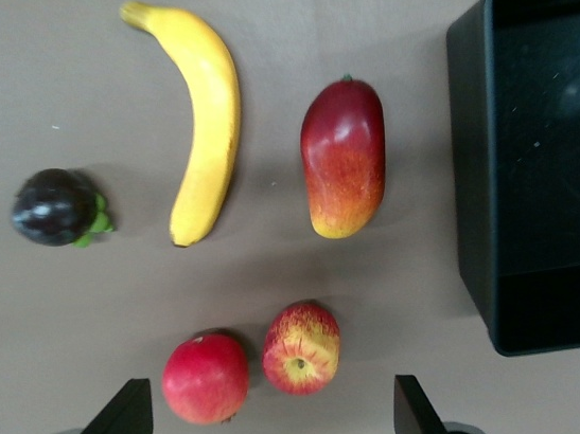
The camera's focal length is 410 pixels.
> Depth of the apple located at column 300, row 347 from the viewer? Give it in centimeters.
33.0 centimeters
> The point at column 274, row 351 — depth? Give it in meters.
0.336 meters
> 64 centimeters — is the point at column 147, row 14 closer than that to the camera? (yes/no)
Yes
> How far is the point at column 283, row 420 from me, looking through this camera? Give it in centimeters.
43.3 centimeters
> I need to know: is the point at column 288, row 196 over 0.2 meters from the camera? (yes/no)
Yes
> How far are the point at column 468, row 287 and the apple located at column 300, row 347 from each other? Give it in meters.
0.152 meters
